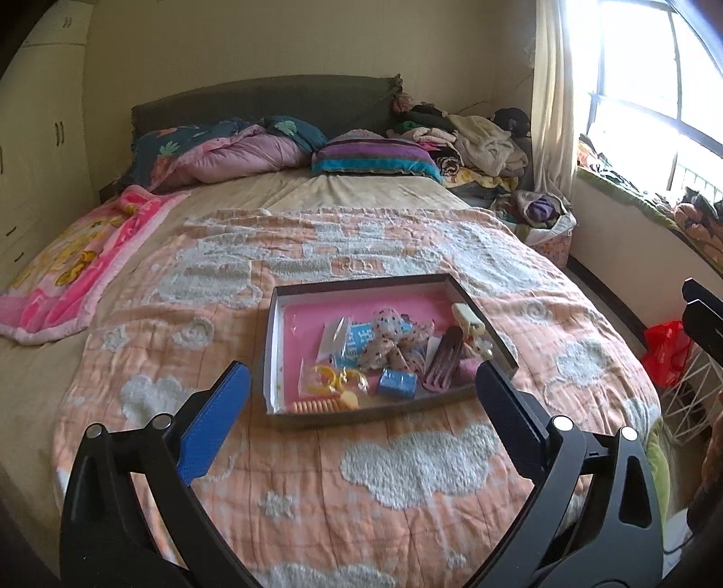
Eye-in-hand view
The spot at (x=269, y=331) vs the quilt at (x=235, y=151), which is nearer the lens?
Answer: spot at (x=269, y=331)
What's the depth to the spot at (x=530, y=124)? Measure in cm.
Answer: 154
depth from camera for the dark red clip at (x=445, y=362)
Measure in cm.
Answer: 32
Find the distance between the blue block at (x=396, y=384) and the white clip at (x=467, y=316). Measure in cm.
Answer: 15
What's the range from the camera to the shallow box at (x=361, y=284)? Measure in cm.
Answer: 45
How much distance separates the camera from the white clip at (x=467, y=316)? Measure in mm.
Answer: 371
